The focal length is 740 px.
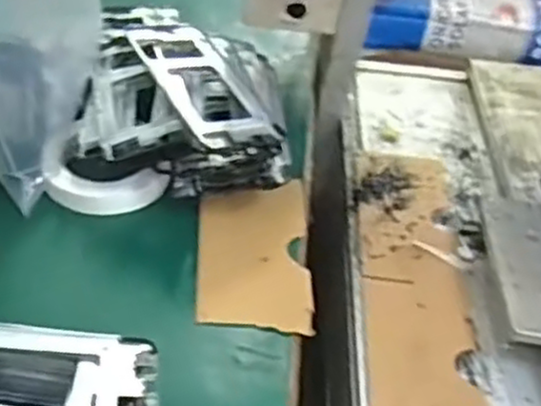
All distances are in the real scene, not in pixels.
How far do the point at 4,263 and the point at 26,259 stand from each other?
0.02 meters

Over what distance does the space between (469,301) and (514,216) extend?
0.09m

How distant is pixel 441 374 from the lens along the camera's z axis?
55.6 cm

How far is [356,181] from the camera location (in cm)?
72.0

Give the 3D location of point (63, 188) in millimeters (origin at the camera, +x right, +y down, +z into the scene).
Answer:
(-174, -13, 602)

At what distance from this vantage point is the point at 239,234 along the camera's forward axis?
59.3 cm

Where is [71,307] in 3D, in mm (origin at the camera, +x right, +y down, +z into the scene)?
(-148, 77, 530)

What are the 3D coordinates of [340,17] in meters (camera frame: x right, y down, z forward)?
(0.060, -0.174, 0.741)

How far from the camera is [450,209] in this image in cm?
70.7

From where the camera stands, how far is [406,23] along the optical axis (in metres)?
1.35

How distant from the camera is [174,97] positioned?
57.3cm

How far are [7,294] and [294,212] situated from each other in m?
0.24

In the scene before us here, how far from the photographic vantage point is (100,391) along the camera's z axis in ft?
1.27

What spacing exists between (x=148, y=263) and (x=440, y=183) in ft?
0.98

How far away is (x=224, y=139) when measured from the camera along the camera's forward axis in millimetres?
564

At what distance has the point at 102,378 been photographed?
1.293 feet

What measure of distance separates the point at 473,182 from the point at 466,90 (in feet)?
0.56
